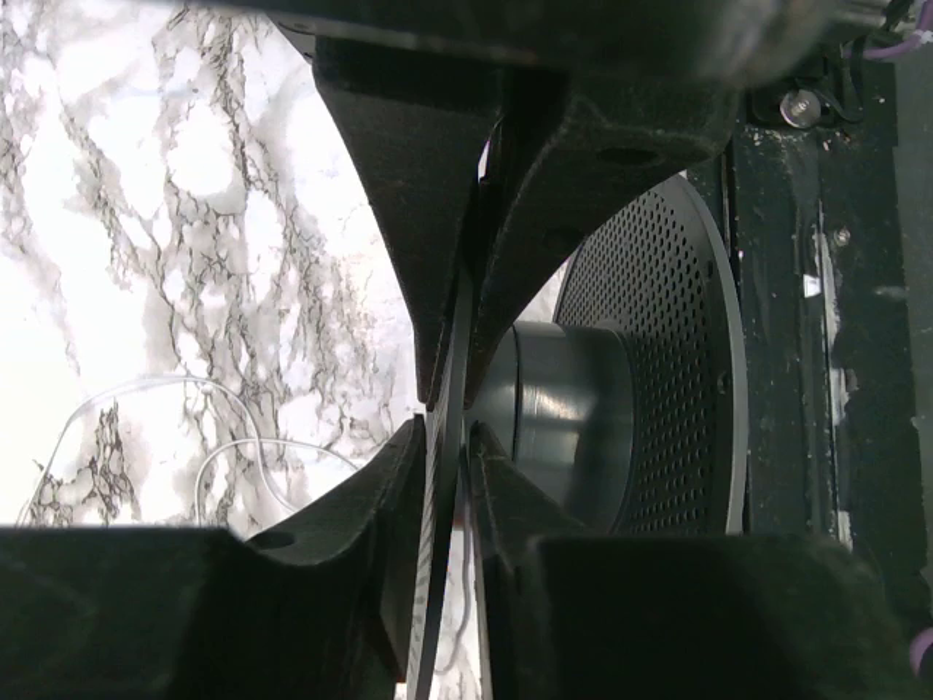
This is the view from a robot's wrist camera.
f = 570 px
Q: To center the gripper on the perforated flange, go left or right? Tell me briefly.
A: Right.
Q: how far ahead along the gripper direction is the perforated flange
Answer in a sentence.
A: It's 0.050 m.
